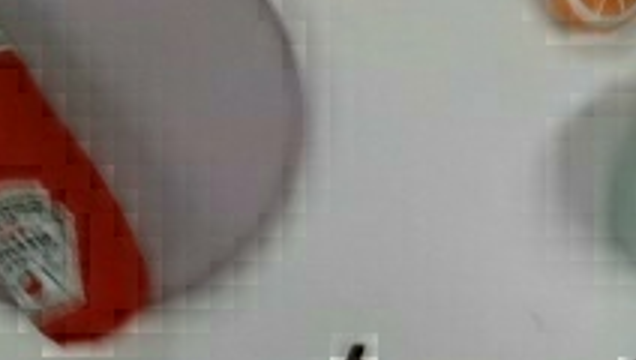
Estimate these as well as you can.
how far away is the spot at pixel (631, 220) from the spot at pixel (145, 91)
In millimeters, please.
312
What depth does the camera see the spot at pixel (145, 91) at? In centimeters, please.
57.3
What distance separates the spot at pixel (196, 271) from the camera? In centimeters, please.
57.1
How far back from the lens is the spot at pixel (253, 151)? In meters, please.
0.574
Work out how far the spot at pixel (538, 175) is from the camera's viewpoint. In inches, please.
22.8
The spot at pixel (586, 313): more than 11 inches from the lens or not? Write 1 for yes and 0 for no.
1
